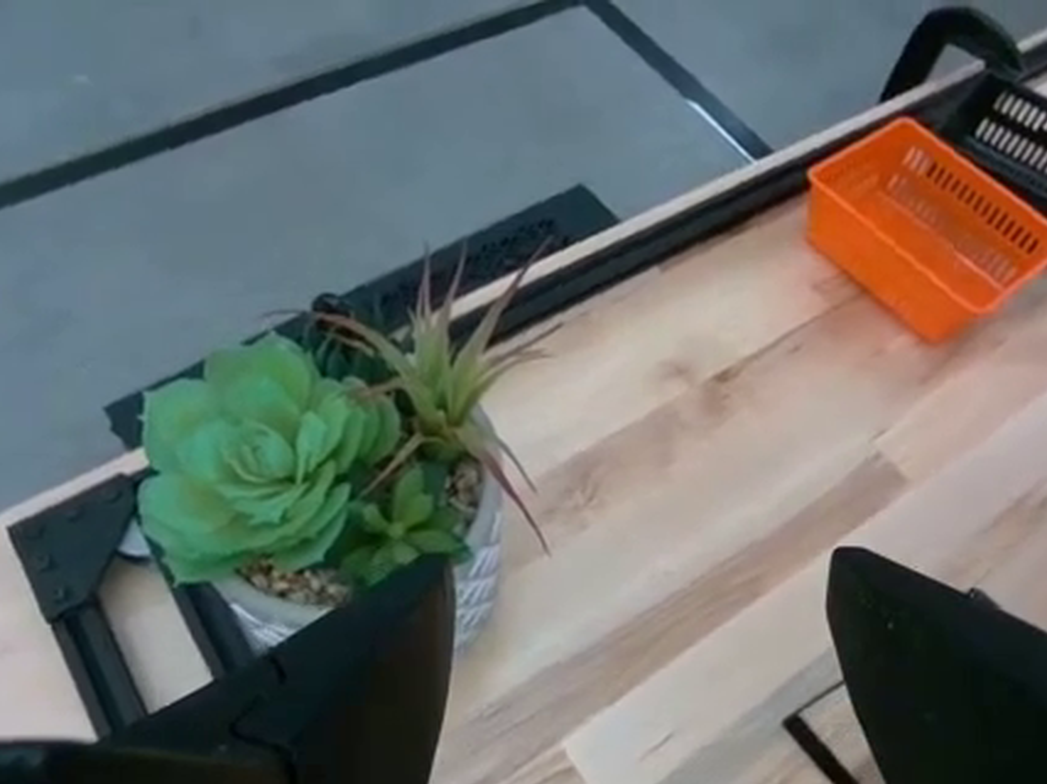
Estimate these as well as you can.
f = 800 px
Is the orange basket near (935, 236) narrower than 0.2 m or not?
[A] Yes
[B] No
Answer: [A] Yes
In camera depth, does carrying the plant pot near (270, 616) to the orange basket near (935, 236) take it farther from the lens or closer to the lens?
[A] closer
[B] farther
Answer: [B] farther
which way should the orange basket near (935, 236) move sideways to be horizontally centered in the image? choose one please.
[A] right
[B] left
Answer: [B] left
Quick one: in the image, is the plant pot near (270, 616) down or up from the orange basket near (935, 236)?
[A] up
[B] down
Answer: [B] down
Relative to the plant pot near (270, 616), is the orange basket near (935, 236) on the left or the right in the image?
[A] left
[B] right
Answer: [B] right
